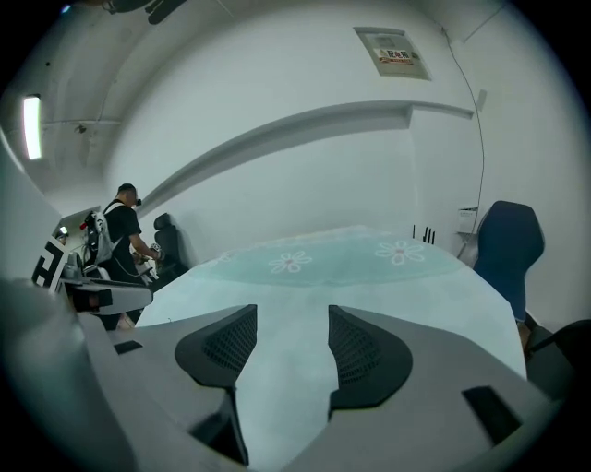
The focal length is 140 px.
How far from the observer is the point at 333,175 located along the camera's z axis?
0.905m

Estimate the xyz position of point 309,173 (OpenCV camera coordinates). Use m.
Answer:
(0.119, -0.443, 0.933)

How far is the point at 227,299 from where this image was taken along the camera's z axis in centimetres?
33.8

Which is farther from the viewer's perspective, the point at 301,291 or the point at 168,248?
the point at 168,248

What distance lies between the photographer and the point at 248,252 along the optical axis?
2.059 feet

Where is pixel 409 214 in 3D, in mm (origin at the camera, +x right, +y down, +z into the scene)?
(888, -166, 872)

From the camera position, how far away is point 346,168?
0.871 meters

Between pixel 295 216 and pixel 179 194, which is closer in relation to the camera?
pixel 295 216

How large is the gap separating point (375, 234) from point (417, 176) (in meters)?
0.770

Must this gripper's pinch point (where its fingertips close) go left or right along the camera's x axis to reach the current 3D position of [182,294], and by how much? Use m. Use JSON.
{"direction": "left", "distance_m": 0.362}

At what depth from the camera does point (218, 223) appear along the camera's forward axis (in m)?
1.222

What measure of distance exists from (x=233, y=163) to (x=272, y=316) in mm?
1152

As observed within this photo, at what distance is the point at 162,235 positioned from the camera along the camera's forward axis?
1.264 metres

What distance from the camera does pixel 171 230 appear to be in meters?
1.282

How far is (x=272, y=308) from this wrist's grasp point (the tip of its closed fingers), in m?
0.217

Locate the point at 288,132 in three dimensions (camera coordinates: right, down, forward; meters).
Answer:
(-0.031, -0.743, 0.858)

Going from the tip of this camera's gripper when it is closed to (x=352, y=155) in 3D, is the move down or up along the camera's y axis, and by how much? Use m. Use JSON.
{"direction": "up", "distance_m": 0.608}

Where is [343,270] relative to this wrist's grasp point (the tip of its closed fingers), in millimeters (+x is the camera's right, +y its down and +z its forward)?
(145, 41, 252)

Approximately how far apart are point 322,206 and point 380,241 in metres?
0.598

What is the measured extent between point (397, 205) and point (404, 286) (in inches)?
35.09

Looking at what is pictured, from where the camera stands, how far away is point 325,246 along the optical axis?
523 mm

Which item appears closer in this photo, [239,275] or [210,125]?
[239,275]

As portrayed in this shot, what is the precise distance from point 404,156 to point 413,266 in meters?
0.931

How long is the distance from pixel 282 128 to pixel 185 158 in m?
0.835

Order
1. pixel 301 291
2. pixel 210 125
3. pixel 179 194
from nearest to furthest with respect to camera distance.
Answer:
pixel 301 291 < pixel 210 125 < pixel 179 194

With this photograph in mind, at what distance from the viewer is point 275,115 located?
701mm

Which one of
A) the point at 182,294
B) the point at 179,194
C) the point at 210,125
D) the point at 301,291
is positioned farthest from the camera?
the point at 179,194
